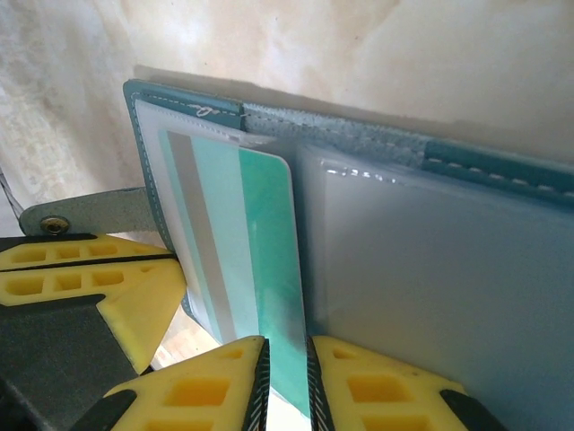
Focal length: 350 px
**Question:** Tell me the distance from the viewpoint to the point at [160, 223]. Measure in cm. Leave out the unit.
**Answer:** 13.5

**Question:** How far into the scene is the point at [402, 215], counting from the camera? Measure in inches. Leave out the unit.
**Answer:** 2.4

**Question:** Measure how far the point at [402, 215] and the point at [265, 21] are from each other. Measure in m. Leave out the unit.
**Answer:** 0.048

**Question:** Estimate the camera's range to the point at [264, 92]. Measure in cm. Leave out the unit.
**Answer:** 8.0

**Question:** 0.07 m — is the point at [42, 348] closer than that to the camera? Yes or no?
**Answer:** no

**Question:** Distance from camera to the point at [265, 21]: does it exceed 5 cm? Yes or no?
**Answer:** yes

